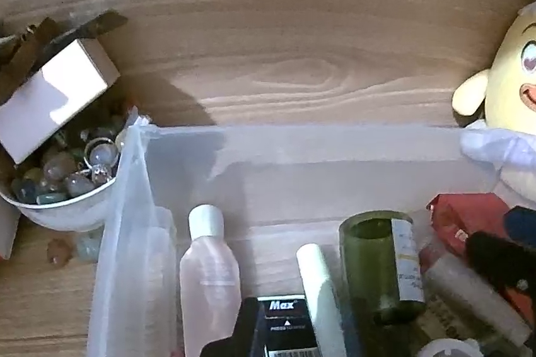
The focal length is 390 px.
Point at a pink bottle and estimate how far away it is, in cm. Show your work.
Pixel: (210, 272)
Edge pixels: (179, 288), (240, 284)
Span in the image = √((240 − 179)² + (288 − 284)²) = 61 px
Physical span ≈ 3.2 cm
Depth = focal length × physical span / span in the image = 390 × 3.2 / 61 = 20.5 cm
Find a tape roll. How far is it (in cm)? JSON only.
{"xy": [465, 354], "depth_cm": 16.3}
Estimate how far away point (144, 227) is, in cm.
19.5
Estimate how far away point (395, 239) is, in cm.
18.5
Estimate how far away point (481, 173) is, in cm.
26.8
